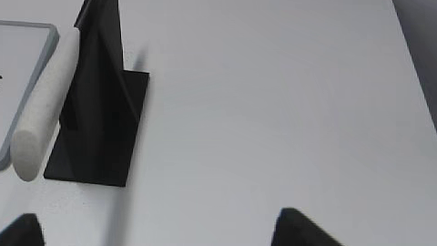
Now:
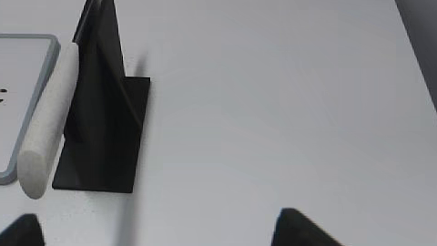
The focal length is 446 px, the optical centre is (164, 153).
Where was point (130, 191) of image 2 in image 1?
[123, 185]
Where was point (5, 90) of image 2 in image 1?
[0, 77]
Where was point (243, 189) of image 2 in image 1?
[238, 188]
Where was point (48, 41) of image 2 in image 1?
[47, 30]
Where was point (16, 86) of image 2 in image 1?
[12, 73]
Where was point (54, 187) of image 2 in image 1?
[45, 176]
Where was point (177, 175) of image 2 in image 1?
[172, 171]
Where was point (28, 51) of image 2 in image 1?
[27, 39]
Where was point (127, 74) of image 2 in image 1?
[125, 67]
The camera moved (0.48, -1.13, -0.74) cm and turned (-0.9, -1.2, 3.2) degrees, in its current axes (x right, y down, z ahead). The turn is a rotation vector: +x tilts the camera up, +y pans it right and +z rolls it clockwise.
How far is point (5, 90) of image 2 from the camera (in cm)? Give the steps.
Match in image 1: (0, 77)
Lens distortion: small
Without the rotation = (0, 77) rotated by (0.9, 1.2, -3.2) degrees = (6, 79)
Disparity in y = 79 - 90 = -11 px
Pixels from centre = 79 - 153 = -74 px
Depth = (focal length * move down - pixels from centre * move ahead) / disparity = (446 * (-1.13) - (-74) * (-0.74)) / (-11) = (-503.98 - 54.76) / (-11) = -558.74 / (-11) = 50.8 cm
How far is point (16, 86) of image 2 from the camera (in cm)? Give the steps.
Match in image 1: (12, 73)
Lens distortion: small
Without the rotation = (12, 73) rotated by (0.9, 1.2, -3.2) degrees = (18, 75)
Disparity in y = 75 - 86 = -11 px
Pixels from centre = 75 - 153 = -78 px
Depth = (focal length * move down - pixels from centre * move ahead) / disparity = (446 * (-1.13) - (-78) * (-0.74)) / (-11) = (-503.98 - 57.72) / (-11) = -561.7 / (-11) = 51.1 cm
